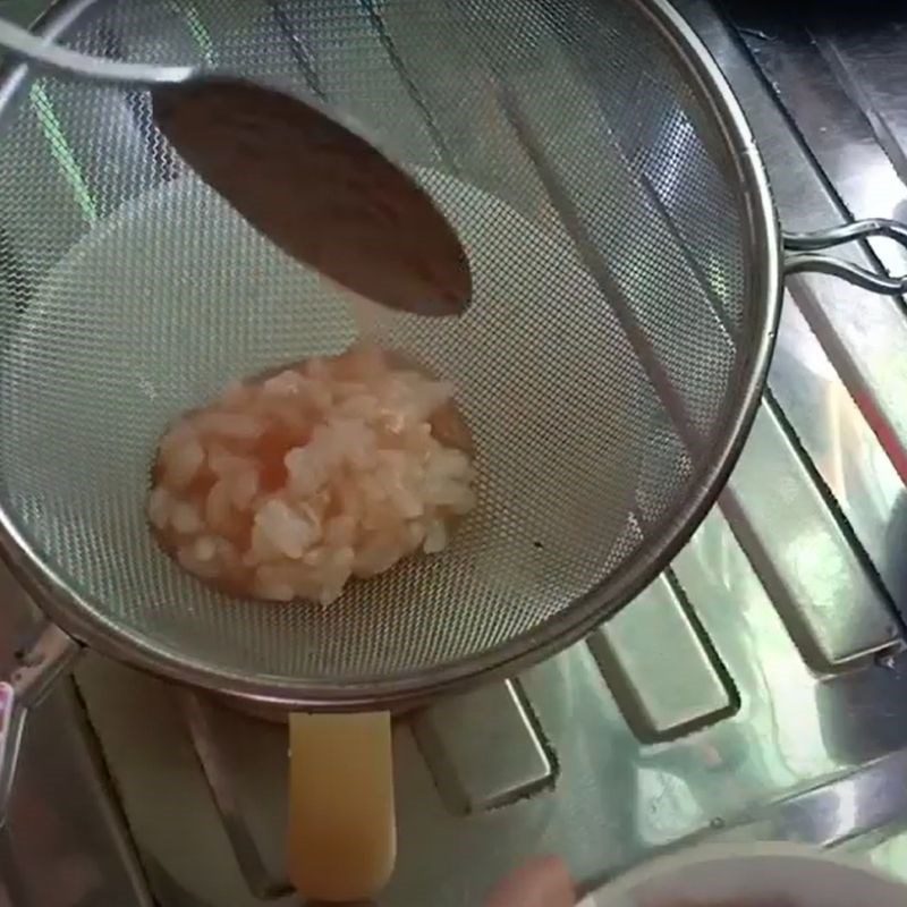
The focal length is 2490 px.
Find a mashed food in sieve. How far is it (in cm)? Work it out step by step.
Pixel: (313, 476)
Edges: (152, 522), (467, 433)
Span in the image = sqrt((467 - 152)^2 + (522 - 433)^2) = 327 px
Actual span: about 7.0 cm
Depth = focal length * actual span / span in the image = 2490 * 7.0 / 327 = 53.3 cm
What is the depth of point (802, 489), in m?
0.567
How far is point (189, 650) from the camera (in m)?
0.505
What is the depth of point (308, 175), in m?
0.534
